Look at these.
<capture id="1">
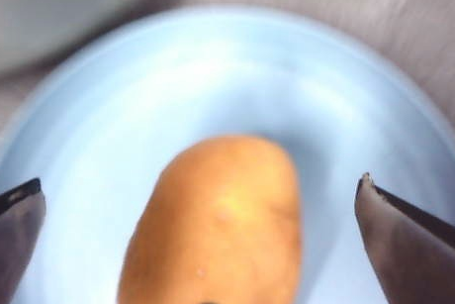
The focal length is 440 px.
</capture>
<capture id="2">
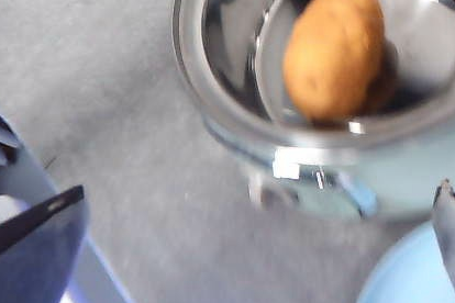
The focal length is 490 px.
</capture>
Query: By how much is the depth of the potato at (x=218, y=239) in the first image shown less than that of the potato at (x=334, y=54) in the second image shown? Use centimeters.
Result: 17.4 centimeters.
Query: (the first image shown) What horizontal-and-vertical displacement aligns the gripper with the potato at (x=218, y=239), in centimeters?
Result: 0.5 centimeters right; 1.7 centimeters down.
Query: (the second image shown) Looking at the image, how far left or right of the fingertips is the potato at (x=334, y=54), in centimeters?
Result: 4.6 centimeters right.
